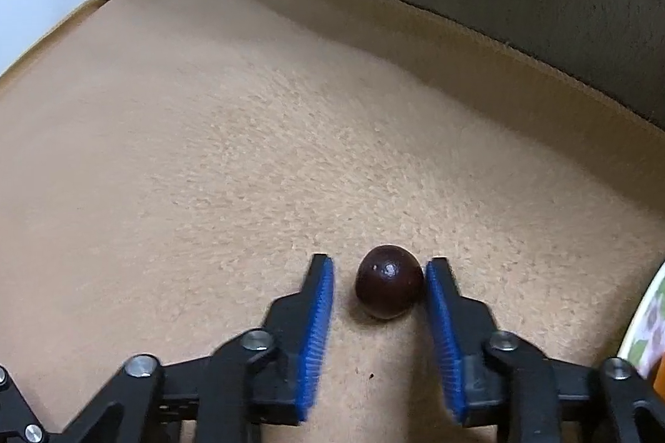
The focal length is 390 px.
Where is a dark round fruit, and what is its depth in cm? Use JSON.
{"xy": [390, 276], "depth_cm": 11.2}
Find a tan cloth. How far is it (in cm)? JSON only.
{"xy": [217, 124], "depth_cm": 17.5}
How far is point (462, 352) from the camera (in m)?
0.075
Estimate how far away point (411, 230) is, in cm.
13.8
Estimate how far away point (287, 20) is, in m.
0.212
